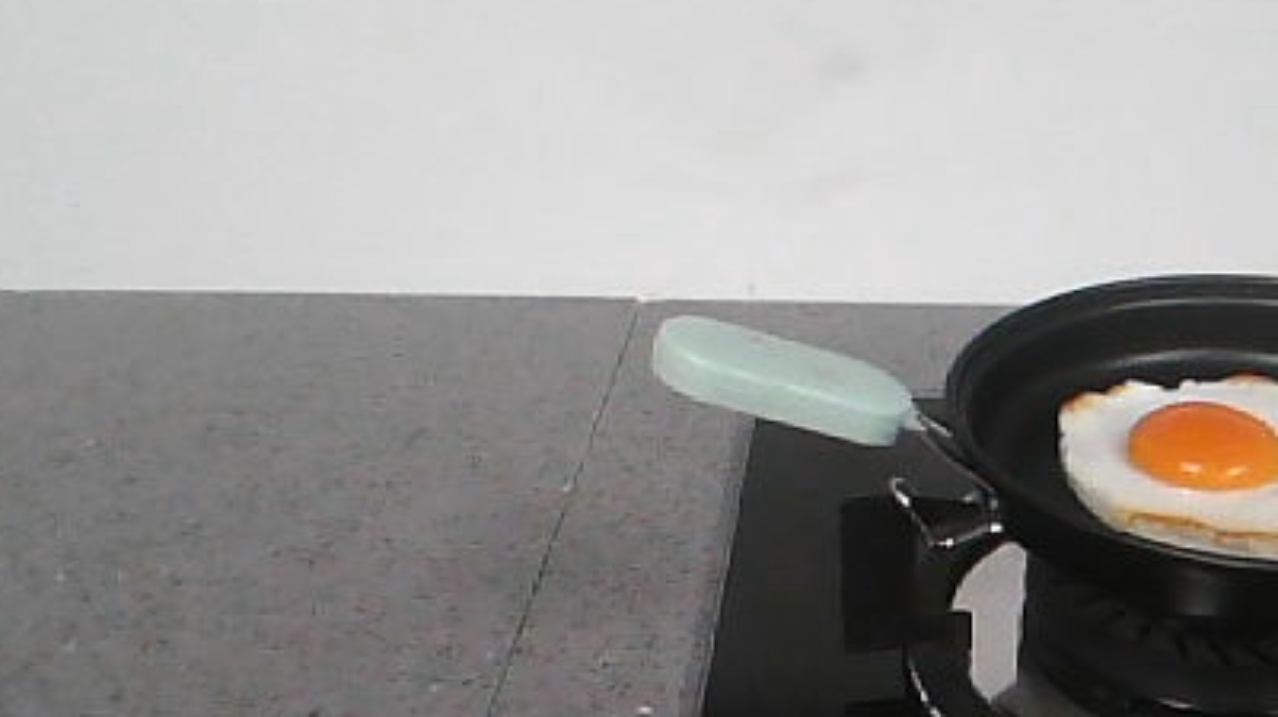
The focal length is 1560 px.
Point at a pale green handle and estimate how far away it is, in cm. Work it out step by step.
Pixel: (782, 377)
Opposite edges: (655, 346), (920, 417)
Apparent size = √((920 − 655)² + (417 − 346)²) = 274 px
Real size ≈ 6.7 cm
Distance from the camera = focal length × real size / apparent size = 1560 × 6.7 / 274 = 38.1 cm
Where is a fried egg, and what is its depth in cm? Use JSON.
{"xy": [1250, 466], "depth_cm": 41.1}
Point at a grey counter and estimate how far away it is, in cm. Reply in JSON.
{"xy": [205, 619], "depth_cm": 48.9}
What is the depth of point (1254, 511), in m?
0.397
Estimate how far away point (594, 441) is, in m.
0.590
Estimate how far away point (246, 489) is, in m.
0.558
